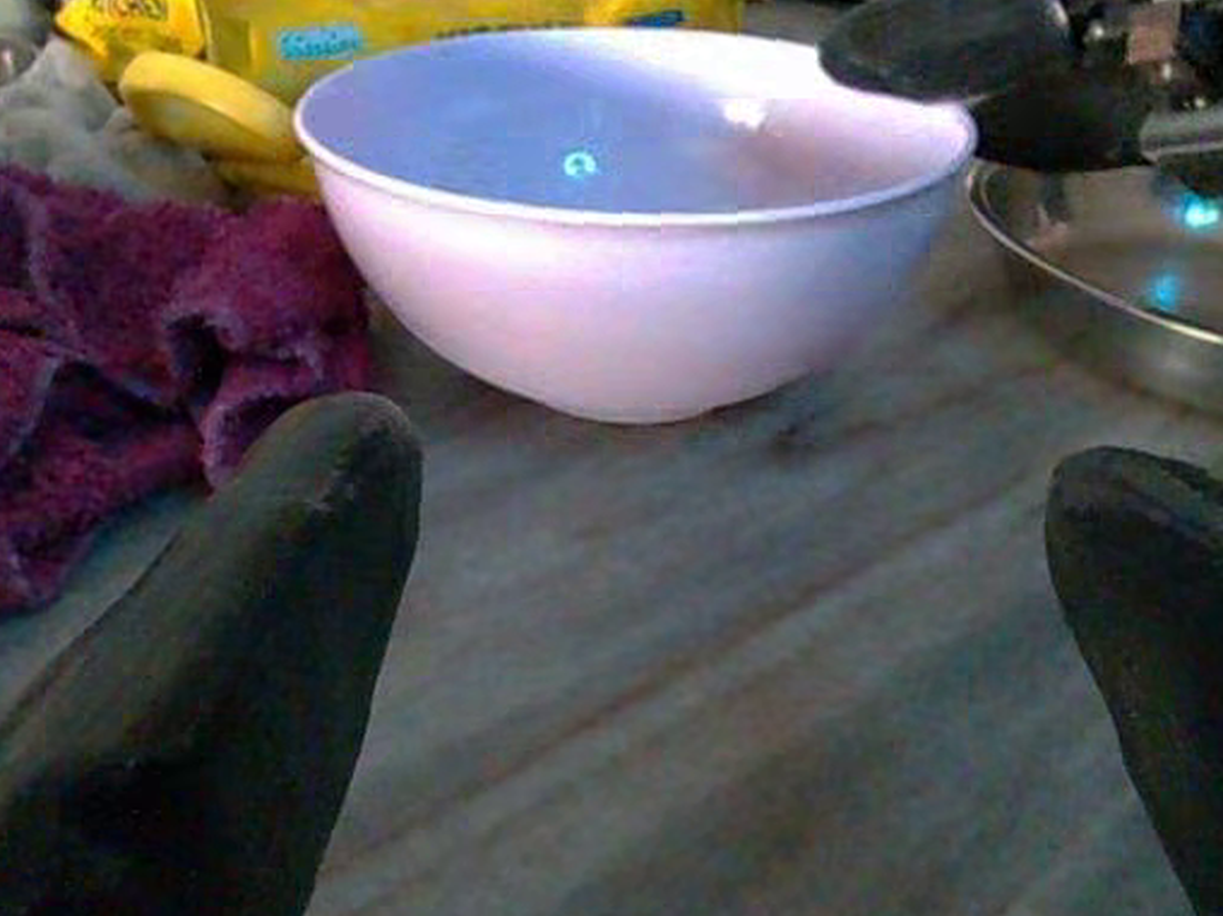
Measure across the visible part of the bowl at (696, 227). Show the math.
Actual span: about 11.7 cm
Endpoints: (337, 227), (940, 227)
Apparent span = 940 - 337 = 603 px
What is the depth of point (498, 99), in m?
0.260
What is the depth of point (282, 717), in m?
0.067
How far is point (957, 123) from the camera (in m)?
0.217
